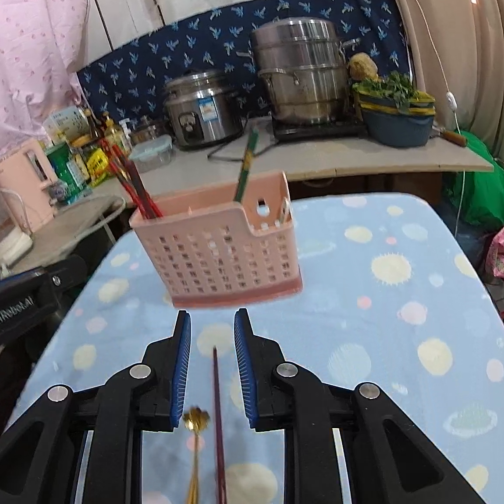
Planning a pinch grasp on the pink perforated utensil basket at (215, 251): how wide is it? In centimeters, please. About 17.6 cm, judging by the image.
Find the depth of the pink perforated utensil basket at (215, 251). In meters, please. The camera is 0.312 m from the pink perforated utensil basket at (215, 251).
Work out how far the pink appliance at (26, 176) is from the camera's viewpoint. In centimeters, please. Somewhere near 60.6 cm.
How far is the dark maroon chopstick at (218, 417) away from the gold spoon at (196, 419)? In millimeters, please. About 22 mm apart.
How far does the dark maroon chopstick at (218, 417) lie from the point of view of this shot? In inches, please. 9.4 in.
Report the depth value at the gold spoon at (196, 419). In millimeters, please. Roughly 236 mm.
